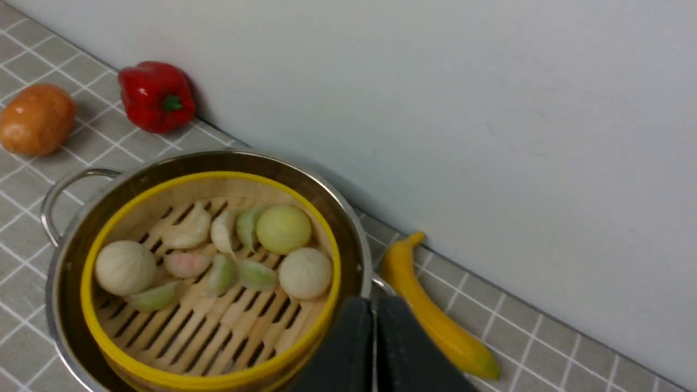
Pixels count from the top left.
### What depth does the camera see the point at [221, 103] at, in centimetres?
56.0 cm

### Is it the point at [392, 233] or the point at [283, 85] that's farther from the camera?
the point at [392, 233]

### what depth is the point at [118, 116] at
(in centimetres)
61.6 cm

### What distance is the point at [636, 337] from the camera at, in centimetres?
52.9 cm

### Tell me the distance from the viewpoint to the point at [256, 184]. (in centimetres)
48.6 cm

### How far from the camera would you say the point at [521, 125] is, in centimetres?
39.1 cm

